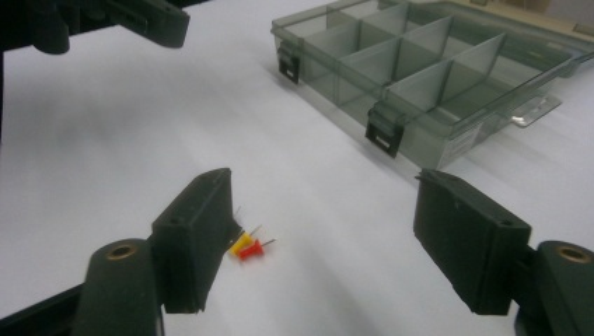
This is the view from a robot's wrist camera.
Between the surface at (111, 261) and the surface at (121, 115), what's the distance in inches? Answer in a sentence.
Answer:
As the crow flies, the surface at (111, 261) to the surface at (121, 115) is 9.4 inches.
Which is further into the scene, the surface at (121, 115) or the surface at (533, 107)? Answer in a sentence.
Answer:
Of the surface at (121, 115) and the surface at (533, 107), the more remote from the camera is the surface at (121, 115).
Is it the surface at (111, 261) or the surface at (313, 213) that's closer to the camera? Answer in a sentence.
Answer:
Of the two, the surface at (111, 261) and the surface at (313, 213), the one nearest the camera is the surface at (111, 261).
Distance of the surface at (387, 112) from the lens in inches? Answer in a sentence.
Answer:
The depth of the surface at (387, 112) is 7.4 inches.
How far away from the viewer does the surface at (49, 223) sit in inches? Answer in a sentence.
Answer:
The surface at (49, 223) is at a depth of 7.4 inches.
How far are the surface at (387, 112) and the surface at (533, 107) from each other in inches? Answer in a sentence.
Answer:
The direct distance between the surface at (387, 112) and the surface at (533, 107) works out to 3.3 inches.
